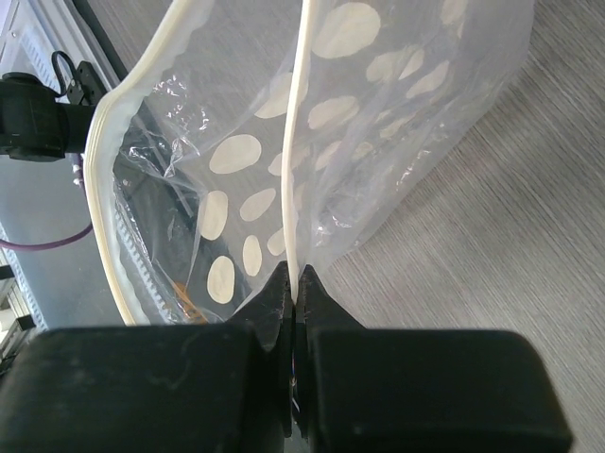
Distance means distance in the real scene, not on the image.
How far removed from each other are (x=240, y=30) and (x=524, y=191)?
0.302 metres

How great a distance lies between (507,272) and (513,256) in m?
0.013

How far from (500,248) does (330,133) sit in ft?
0.509

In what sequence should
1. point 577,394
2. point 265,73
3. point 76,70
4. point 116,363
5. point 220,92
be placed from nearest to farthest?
point 116,363, point 577,394, point 265,73, point 220,92, point 76,70

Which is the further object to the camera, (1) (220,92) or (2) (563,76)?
(1) (220,92)

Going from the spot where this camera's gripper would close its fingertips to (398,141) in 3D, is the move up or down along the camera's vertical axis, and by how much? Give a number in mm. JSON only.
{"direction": "up", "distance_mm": 84}

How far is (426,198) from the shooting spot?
0.990ft

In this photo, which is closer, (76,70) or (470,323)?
(470,323)

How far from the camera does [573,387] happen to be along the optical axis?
0.267m

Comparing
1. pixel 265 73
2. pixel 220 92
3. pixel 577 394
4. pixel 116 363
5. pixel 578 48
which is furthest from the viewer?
pixel 220 92

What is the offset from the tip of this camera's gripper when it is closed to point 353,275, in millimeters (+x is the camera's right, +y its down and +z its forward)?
(49, 28, 198)

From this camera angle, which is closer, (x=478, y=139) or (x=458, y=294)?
(x=478, y=139)

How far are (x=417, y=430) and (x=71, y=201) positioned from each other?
67.9cm

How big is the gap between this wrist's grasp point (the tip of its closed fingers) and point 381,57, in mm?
189

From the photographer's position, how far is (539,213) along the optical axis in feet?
0.861

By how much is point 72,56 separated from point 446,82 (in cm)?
52.7

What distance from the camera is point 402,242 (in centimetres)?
31.8

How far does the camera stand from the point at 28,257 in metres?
0.694

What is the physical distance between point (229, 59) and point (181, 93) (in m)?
0.074

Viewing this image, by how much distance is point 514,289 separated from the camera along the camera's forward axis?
0.912ft

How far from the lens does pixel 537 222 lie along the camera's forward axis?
0.865 feet

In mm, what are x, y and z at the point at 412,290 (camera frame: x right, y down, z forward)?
(94, 55, 319)

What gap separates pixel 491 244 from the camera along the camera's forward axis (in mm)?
282

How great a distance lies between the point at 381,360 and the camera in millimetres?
32

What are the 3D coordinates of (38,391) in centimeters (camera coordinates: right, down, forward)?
(-2.2, 1.4, 3.1)

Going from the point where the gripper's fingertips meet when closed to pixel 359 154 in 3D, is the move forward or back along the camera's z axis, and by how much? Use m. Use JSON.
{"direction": "forward", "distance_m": 0.137}

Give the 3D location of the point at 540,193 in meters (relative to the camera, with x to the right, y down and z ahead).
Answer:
(0.168, -0.023, 0.260)
